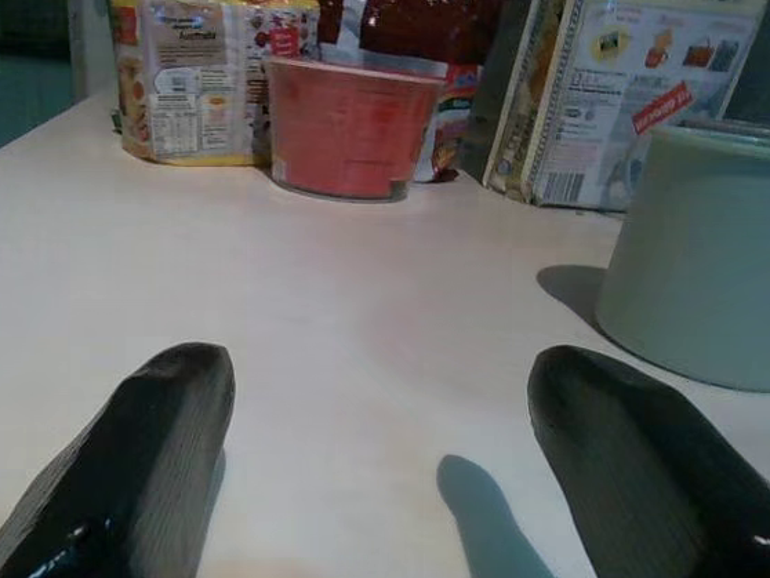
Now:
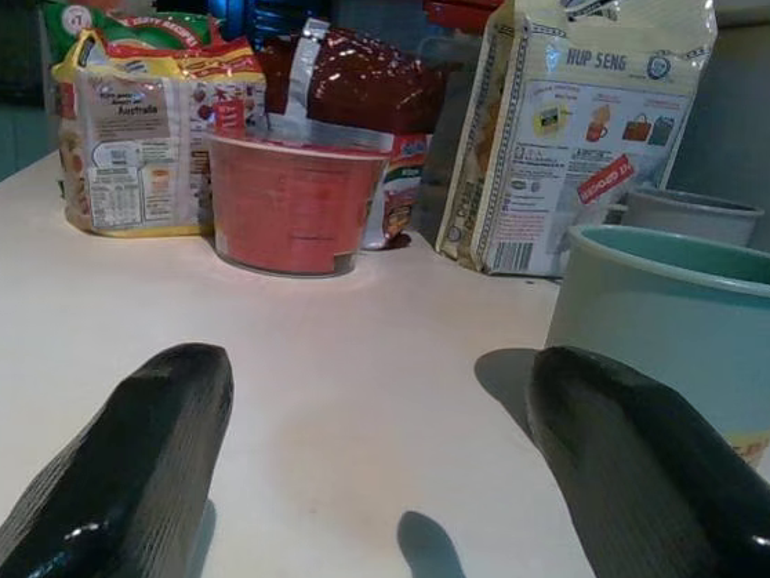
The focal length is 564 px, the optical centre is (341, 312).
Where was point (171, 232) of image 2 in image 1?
[227, 162]
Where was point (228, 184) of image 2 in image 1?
[289, 107]
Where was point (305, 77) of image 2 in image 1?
[359, 5]
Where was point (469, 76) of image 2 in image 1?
[522, 6]
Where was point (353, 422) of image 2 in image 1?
[436, 314]
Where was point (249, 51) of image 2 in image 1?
out of view
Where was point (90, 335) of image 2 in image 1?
[175, 240]
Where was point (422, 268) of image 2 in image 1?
[472, 199]
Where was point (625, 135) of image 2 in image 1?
[686, 61]
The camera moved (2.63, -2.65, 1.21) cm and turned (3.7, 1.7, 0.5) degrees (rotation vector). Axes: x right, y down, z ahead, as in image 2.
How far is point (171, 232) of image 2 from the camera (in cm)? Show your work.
Match in image 1: (227, 162)
Lens distortion: small
Without the rotation = (227, 162) rotated by (-3.7, -1.7, -0.5) degrees = (210, 201)
Disparity in x = 210 - 171 = 39 px
Pixels from centre = 210 - 341 = -131 px
Depth = (focal length * move right - pixels from centre * move ahead) / disparity = (564 * 2.63 - (-131) * 1.21) / 39 = (1483.32 - (-158.51)) / 39 = 1641.83 / 39 = 42.1 cm
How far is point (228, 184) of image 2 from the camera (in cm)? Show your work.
Match in image 1: (289, 107)
Lens distortion: small
Without the rotation = (289, 107) rotated by (-3.7, -1.7, -0.5) degrees = (272, 147)
Disparity in x = 272 - 228 = 44 px
Pixels from centre = 272 - 341 = -69 px
Depth = (focal length * move right - pixels from centre * move ahead) / disparity = (564 * 2.63 - (-69) * 1.21) / 44 = (1483.32 - (-83.49)) / 44 = 1566.81 / 44 = 35.6 cm
